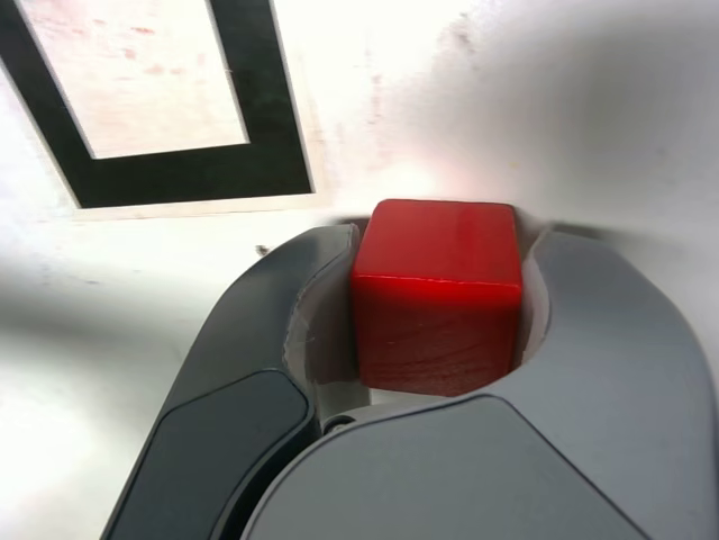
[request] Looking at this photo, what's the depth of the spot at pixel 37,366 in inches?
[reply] 9.5 inches
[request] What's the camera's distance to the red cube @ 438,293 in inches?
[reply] 4.1 inches
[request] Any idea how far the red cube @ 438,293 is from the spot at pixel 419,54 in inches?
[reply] 2.5 inches
